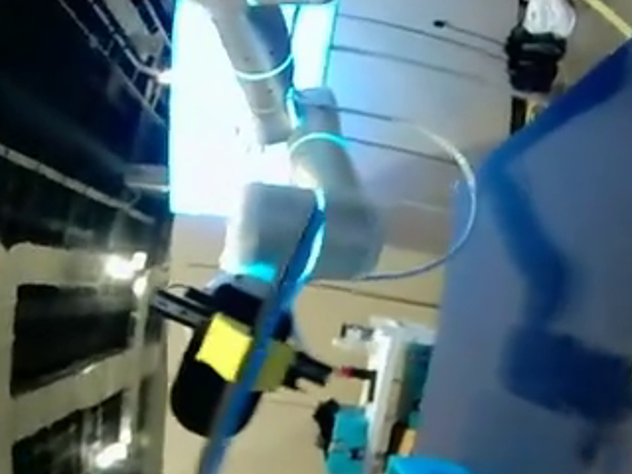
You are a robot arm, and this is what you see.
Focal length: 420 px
The range from the camera to the surface at <447, 6> is 2.24m.
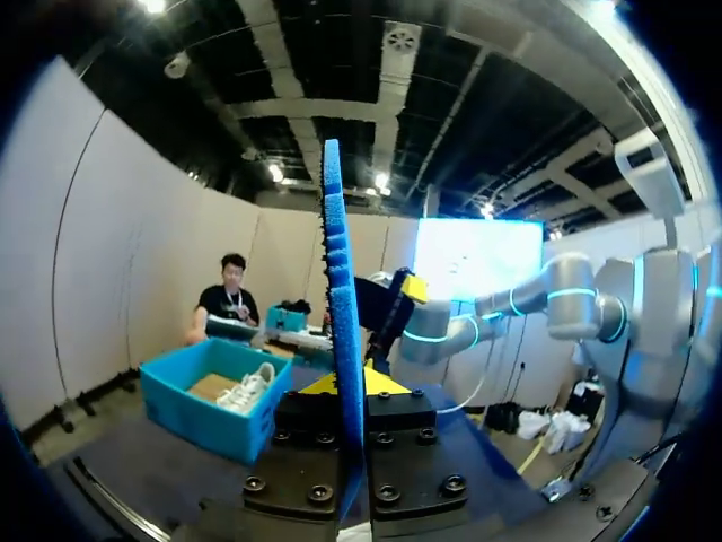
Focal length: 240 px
The range from the camera to the surface at <217, 452> is 0.34m.
